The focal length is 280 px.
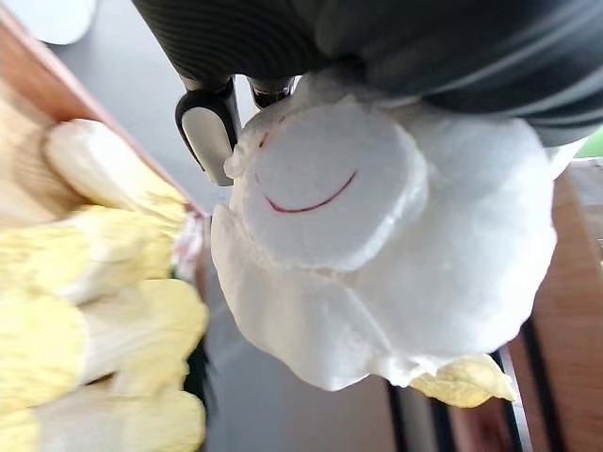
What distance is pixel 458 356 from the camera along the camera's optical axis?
2.58 inches

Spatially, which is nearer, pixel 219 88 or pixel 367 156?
pixel 367 156

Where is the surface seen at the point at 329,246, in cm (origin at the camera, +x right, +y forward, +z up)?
(0.5, 6.6, -0.3)

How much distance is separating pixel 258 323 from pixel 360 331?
2.8 cm

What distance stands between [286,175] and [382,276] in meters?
0.034

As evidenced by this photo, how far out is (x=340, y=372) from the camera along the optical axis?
68 millimetres

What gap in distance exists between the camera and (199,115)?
10.0 centimetres

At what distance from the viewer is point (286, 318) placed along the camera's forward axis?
0.074 metres

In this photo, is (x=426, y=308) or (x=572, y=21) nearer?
(x=572, y=21)

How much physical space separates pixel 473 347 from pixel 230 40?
87 mm

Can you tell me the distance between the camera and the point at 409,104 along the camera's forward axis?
0.201 ft

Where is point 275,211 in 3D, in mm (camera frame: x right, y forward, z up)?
(-9, 74, 6)

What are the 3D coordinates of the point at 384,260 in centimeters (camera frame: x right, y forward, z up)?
(1.7, 6.5, -0.6)

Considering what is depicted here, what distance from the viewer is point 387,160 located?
61 millimetres

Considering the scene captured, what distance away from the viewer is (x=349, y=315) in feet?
0.224

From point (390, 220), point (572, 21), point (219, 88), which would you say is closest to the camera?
point (572, 21)

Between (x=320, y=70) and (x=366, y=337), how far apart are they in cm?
6.5

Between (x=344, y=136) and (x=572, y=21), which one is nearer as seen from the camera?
(x=572, y=21)

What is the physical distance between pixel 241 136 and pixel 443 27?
0.208 feet

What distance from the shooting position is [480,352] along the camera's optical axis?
6.5cm

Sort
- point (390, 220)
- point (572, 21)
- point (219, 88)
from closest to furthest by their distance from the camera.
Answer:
point (572, 21) < point (390, 220) < point (219, 88)

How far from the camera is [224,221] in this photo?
86 millimetres
